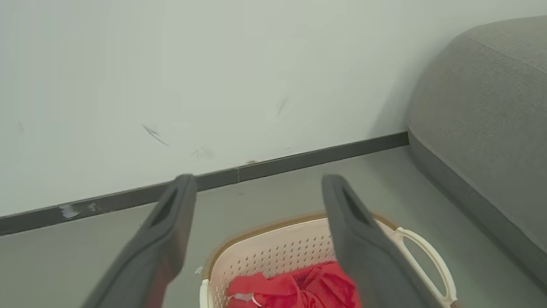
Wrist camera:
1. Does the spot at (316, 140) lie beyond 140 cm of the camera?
no
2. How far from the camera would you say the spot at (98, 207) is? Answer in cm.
It's 64 cm away.
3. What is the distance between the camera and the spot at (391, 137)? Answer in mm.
Its depth is about 813 mm.
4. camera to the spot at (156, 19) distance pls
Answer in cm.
It's roughly 45 cm from the lens.
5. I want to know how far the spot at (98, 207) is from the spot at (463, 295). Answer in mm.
I get 696 mm.
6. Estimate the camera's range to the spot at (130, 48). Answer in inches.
Maybe 18 in.
